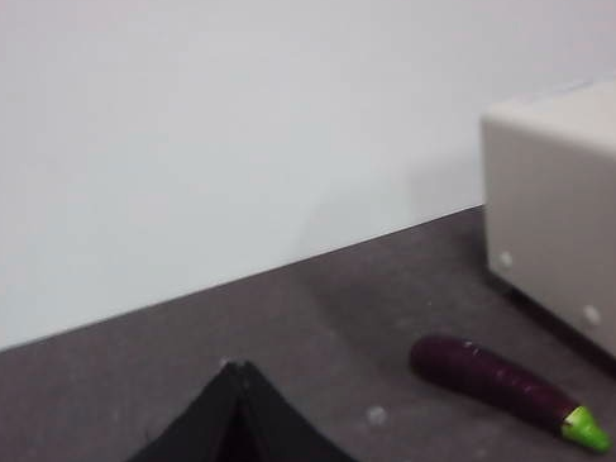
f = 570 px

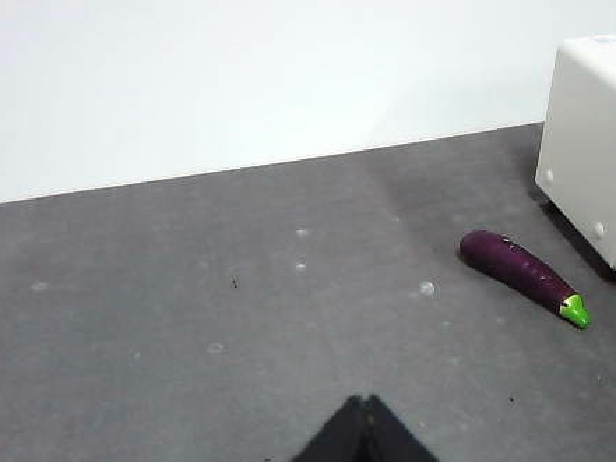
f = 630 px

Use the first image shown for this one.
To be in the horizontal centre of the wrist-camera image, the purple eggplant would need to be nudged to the left.
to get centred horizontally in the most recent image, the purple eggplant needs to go left.
